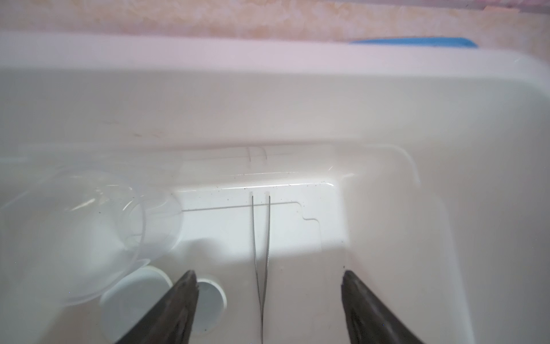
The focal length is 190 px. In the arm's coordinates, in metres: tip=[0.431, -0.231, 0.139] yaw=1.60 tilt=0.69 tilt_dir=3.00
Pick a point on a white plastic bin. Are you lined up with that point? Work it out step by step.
White plastic bin: at (424, 225)
Spot straight below the gripper: (250, 245)
Gap right in the image ≈ 0.118 m
Gap up in the image ≈ 0.024 m
Image right, in the arm's axes = (cos(yaw), sin(yaw)) = (cos(1.60), sin(1.60)) = (-0.029, 1.000)
Image up, in the arm's axes = (-sin(yaw), cos(yaw)) = (-1.000, -0.029)
Move = gap right · image right + gap up · image up = 0.118 · (-0.029, 1.000) + 0.024 · (-1.000, -0.029) = (-0.027, 0.117) m
New position = tip + move = (0.431, -0.231) + (-0.027, 0.117) = (0.404, -0.114) m
Distance to move = √((-0.027)² + 0.117²) = 0.120 m
Lined up (within 0.02 m)? 0.120 ≥ 0.02, so no
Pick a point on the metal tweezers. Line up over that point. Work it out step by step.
Metal tweezers: at (260, 294)
Spot straight below the gripper: (250, 245)
Gap right in the image ≈ 0.013 m
Gap up in the image ≈ -0.047 m
Image right, in the arm's axes = (cos(yaw), sin(yaw)) = (cos(1.60), sin(1.60)) = (-0.029, 1.000)
Image up, in the arm's axes = (-sin(yaw), cos(yaw)) = (-1.000, -0.029)
Move = gap right · image right + gap up · image up = 0.013 · (-0.029, 1.000) + (-0.047) · (-1.000, -0.029) = (0.047, 0.014) m
New position = tip + move = (0.431, -0.231) + (0.047, 0.014) = (0.478, -0.217) m
Distance to move = √(0.047² + 0.014²) = 0.049 m
Lined up already (within 0.02 m)? 0.049 ≥ 0.02, so no
